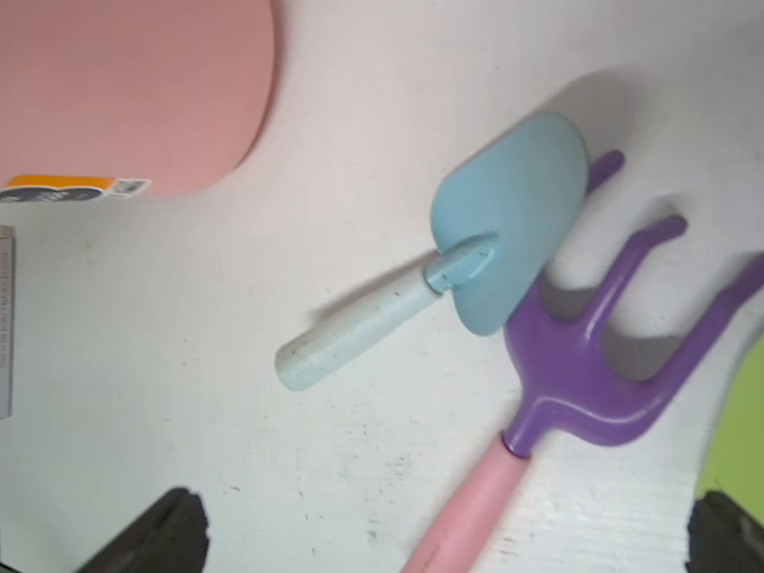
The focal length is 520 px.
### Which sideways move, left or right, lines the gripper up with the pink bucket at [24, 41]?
left

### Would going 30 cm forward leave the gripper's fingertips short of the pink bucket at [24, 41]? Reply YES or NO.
NO

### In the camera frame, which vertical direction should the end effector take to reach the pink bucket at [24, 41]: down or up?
up

